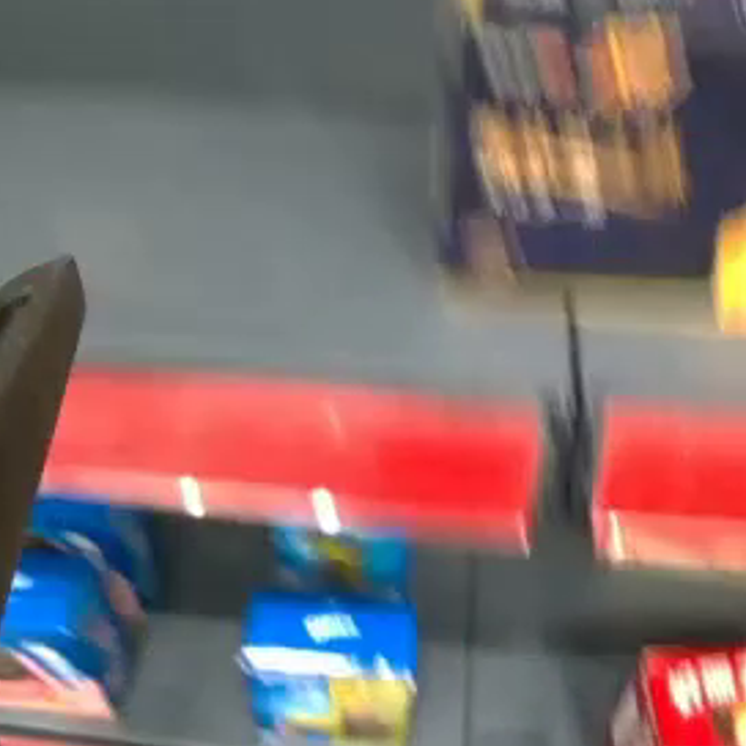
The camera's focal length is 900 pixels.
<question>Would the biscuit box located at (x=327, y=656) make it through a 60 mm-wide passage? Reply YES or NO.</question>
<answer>NO</answer>
